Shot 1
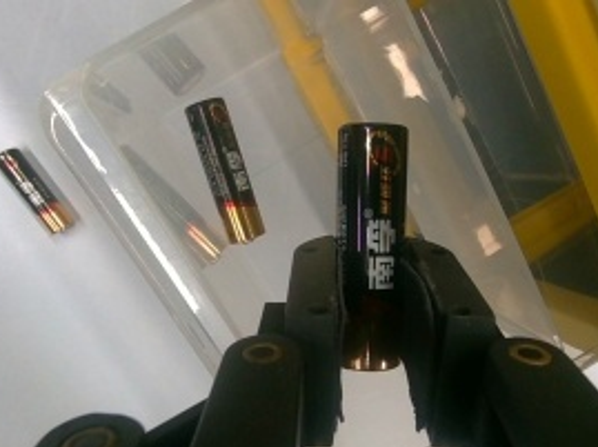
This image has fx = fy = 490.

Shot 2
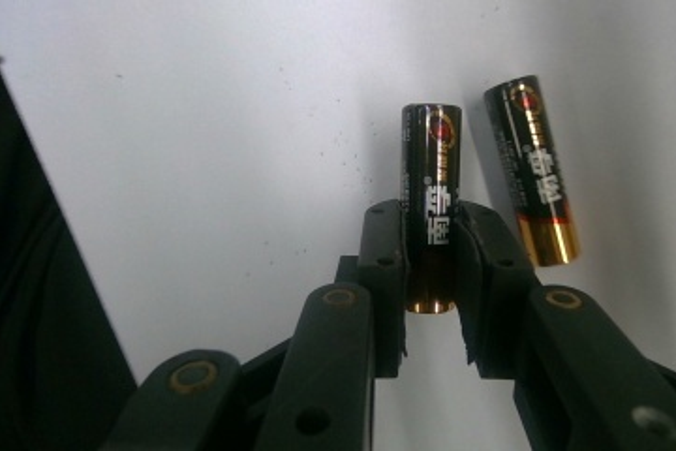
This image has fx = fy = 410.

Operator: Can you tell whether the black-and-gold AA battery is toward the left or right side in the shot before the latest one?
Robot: left
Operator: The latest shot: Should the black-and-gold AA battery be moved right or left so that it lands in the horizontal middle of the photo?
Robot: left
